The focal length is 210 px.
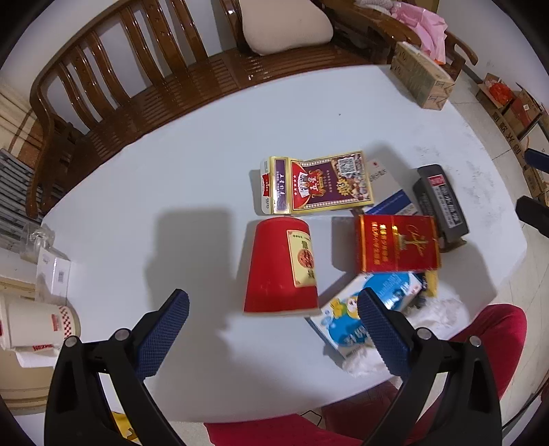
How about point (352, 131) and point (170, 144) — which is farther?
point (170, 144)

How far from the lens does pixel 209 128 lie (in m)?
0.289

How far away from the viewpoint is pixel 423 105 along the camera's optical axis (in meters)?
0.246

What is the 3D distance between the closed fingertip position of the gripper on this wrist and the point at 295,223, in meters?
0.068

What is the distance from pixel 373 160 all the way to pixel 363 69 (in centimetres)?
25.2

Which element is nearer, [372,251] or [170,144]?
[372,251]

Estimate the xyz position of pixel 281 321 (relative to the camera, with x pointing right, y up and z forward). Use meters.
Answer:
(0.009, -0.095, 0.205)

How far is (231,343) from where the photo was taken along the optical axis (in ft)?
0.670

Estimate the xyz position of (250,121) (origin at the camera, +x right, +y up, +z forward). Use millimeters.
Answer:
(-34, 163, 282)

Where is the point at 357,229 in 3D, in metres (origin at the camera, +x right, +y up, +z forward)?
(0.078, 0.001, 0.185)

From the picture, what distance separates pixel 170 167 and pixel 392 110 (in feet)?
1.187

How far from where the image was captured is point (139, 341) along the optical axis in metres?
0.060

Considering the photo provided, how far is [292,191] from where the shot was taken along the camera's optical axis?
0.688 ft

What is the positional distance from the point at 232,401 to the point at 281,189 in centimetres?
24.9

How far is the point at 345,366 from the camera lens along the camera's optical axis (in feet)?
0.505

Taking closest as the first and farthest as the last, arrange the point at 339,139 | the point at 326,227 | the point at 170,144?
the point at 326,227 < the point at 339,139 < the point at 170,144

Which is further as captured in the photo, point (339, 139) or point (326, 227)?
point (339, 139)

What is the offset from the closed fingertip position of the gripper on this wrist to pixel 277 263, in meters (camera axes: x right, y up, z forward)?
(0.004, 0.009, 0.034)

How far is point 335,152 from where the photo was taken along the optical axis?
0.817 ft

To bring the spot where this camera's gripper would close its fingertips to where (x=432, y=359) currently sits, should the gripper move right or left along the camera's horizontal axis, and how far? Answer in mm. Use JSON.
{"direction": "right", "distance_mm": 55}

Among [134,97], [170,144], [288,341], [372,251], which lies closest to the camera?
[372,251]

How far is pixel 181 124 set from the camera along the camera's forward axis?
0.991 ft

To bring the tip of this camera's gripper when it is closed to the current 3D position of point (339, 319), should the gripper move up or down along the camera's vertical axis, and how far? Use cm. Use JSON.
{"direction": "down", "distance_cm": 4.9}

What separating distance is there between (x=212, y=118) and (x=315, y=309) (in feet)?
1.017

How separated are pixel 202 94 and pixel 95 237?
2.181 ft

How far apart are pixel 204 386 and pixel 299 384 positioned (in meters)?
0.113

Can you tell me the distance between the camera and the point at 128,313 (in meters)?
0.225
